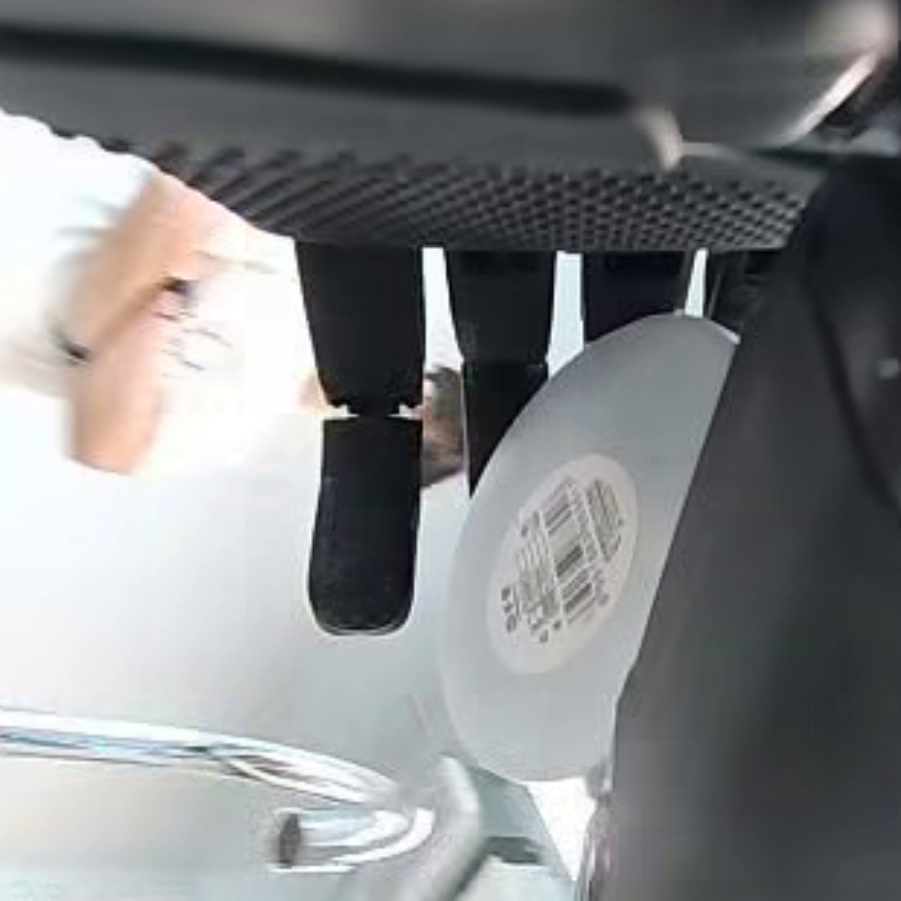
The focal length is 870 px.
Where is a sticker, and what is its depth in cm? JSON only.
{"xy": [570, 552], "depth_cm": 12.0}
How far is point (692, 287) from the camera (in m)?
0.15
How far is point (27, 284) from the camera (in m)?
1.05
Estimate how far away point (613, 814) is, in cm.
7.2
